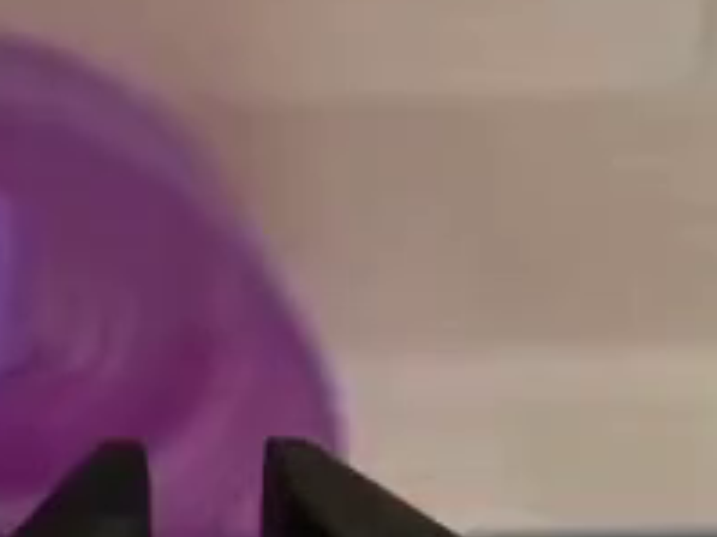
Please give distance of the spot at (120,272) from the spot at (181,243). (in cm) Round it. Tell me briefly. Roughly 1 centimeter.
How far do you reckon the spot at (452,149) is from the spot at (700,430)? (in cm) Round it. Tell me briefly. Roughly 8 centimeters in a straight line.
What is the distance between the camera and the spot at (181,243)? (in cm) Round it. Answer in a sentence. That's 18 centimeters.
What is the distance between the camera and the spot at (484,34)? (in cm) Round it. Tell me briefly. 18 centimeters, roughly.
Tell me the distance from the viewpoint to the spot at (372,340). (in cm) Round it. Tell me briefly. 21 centimeters from the camera.
